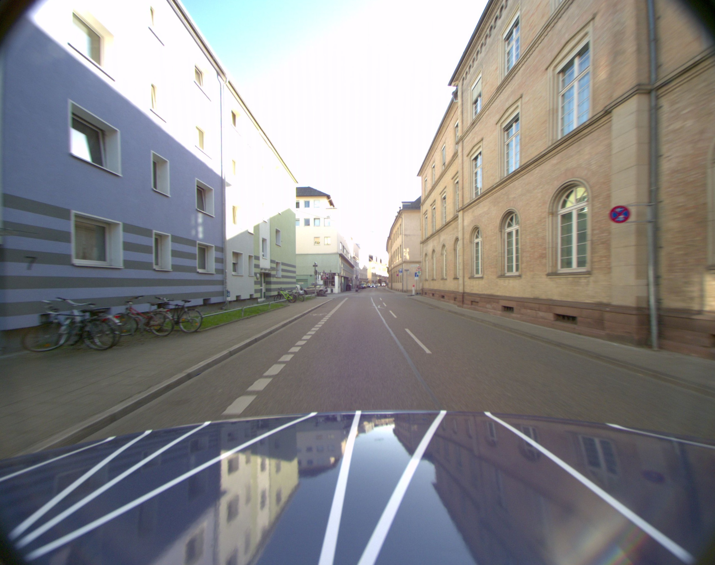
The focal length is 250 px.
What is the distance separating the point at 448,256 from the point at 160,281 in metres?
17.0

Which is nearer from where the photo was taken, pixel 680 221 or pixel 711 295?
pixel 711 295

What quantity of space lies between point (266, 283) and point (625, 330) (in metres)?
19.1

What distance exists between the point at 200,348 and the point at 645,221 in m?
11.0

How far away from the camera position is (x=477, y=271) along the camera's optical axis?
551 inches

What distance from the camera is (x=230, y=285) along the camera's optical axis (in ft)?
44.7

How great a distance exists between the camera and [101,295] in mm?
7001

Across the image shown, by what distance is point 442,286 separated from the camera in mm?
20441

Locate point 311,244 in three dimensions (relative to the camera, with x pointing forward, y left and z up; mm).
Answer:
(40158, 7519, 6558)

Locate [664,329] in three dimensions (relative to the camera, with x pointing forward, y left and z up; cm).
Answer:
(550, -668, -96)

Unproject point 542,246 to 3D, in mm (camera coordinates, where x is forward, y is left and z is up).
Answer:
(8724, -6388, 1355)

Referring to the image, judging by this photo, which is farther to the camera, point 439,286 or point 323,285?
point 323,285

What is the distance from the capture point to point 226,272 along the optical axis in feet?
42.7

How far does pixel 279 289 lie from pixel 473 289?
15.0 metres

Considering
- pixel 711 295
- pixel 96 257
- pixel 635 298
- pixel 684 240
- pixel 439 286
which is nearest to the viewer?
pixel 711 295

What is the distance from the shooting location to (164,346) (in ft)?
21.4

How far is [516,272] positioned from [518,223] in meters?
2.02

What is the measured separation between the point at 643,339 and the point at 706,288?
146 cm

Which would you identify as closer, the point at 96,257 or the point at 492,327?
the point at 96,257

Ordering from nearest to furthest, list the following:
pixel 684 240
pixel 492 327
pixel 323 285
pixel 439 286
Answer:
pixel 684 240 → pixel 492 327 → pixel 439 286 → pixel 323 285

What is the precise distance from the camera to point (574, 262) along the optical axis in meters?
7.78

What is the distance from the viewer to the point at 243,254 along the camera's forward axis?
15079mm

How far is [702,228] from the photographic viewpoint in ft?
16.2
